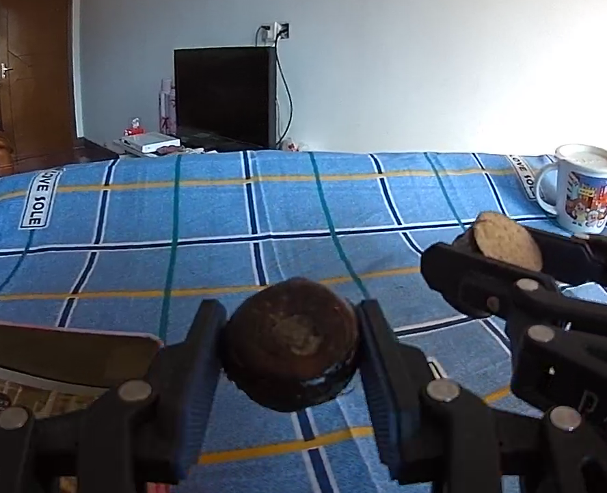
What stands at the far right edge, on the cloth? It is a white mug with a colorful printed picture.
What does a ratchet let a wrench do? Turn a fastener one way without being repositioned.
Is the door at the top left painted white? No, it's brown.
Let me check the distance from the surface at (18, 420) to the dark brown round fruit seen at (292, 347). A rough figure will do. Tell me briefly. Close to 7 cm.
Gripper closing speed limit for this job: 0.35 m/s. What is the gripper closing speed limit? The gripper closing speed limit is 0.35 m/s.
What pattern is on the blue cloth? It has a plaid pattern of crossing dark blue, white, green and yellow lines.
